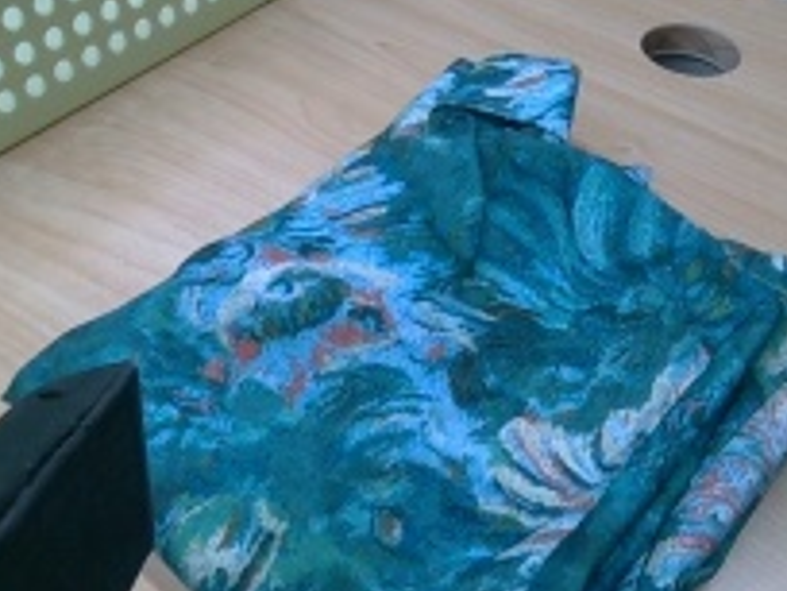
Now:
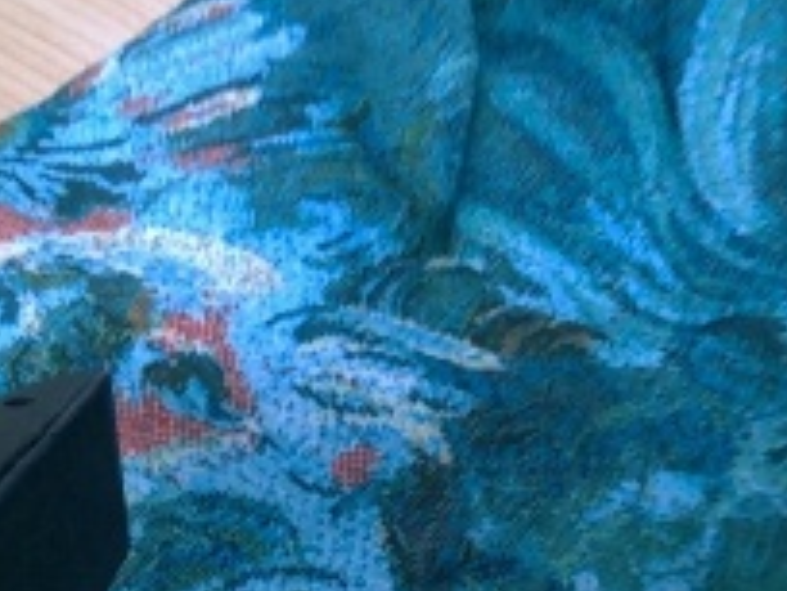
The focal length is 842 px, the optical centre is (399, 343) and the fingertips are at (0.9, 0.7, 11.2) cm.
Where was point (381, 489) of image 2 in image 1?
[447, 362]
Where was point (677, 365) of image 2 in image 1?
[575, 328]
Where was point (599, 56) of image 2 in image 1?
[540, 198]
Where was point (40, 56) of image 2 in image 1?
[249, 192]
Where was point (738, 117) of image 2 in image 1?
[597, 222]
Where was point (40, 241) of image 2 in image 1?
[297, 263]
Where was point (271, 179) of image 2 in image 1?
[395, 244]
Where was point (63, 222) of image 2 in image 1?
[303, 257]
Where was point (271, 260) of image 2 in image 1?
[397, 274]
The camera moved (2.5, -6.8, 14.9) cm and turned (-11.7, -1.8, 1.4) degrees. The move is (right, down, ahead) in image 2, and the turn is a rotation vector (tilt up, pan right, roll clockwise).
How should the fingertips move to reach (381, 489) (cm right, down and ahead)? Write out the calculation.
In image 1: (447, 362)
Lens distortion: small
With the camera's turn undone = (447, 362) rotated by (11.7, 1.8, -1.4) degrees = (473, 187)
Parallax in y = 187 − 489 = -302 px
Pixels from centre = 187 − 343 = -156 px
Depth = (focal length × move down − pixels from centre × move ahead) / parallax = (842 × (-6.8) − (-156) × 14.9) / (-302) = (-5725.6 − (-2324.4)) / (-302) = -3401.2 / (-302) = 11.3 cm
Right of the camera = (x − centre x) × depth / focal length = (381 − 399) × 11.3 / 842 = -0.2 cm
Down from the camera = (y − centre y) × depth / focal length = (489 − 343) × 11.3 / 842 = 2.0 cm
Offset = (right, down, depth) − fingertips = (-0.2, 2.0, 11.3) − (0.9, 0.7, 11.2) = (-1.1, 1.3, 0.1) cm
Between the fingers? maybe
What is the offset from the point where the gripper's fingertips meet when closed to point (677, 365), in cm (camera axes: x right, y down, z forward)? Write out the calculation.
In image 1: (575, 328)
Lens distortion: small
With the camera's turn undone = (575, 328) rotated by (11.7, 1.8, -1.4) degrees = (605, 147)
Parallax in y = 147 − 365 = -218 px
Pixels from centre = 147 − 343 = -196 px
Depth = (focal length × move down − pixels from centre × move ahead) / parallax = (842 × (-6.8) − (-196) × 14.9) / (-218) = (-5725.6 − (-2920.4)) / (-218) = -2805.2 / (-218) = 12.9 cm
Right of the camera = (x − centre x) × depth / focal length = (677 − 399) × 12.9 / 842 = 4.3 cm
Down from the camera = (y − centre y) × depth / focal length = (365 − 343) × 12.9 / 842 = 0.3 cm
Offset = (right, down, depth) − fingertips = (4.3, 0.3, 12.9) − (0.9, 0.7, 11.2) = (3.4, -0.4, 1.7) cm
Between the fingers? no
